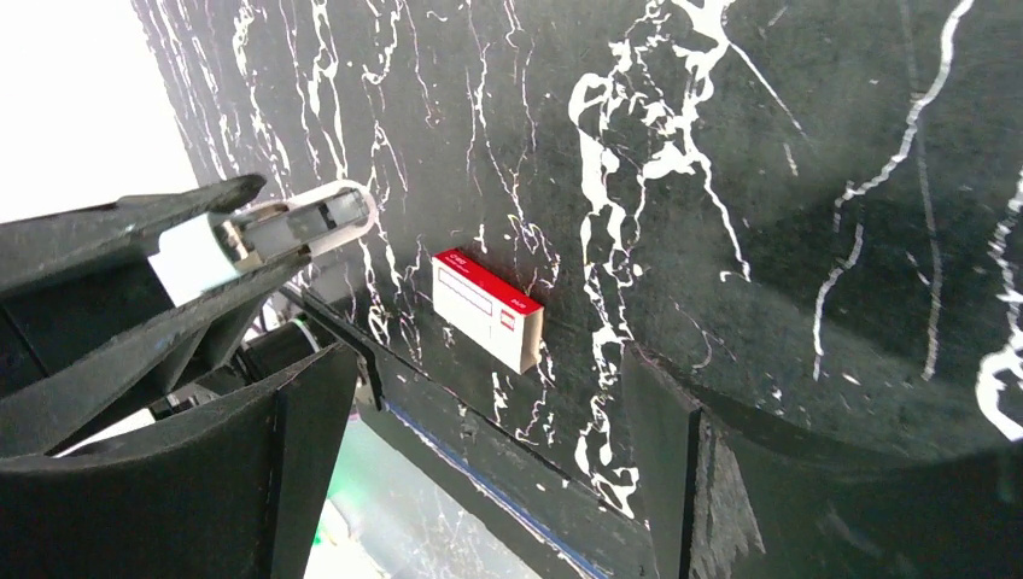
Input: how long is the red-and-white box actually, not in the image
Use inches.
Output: 2.8
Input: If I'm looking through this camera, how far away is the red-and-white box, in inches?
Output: 10.2
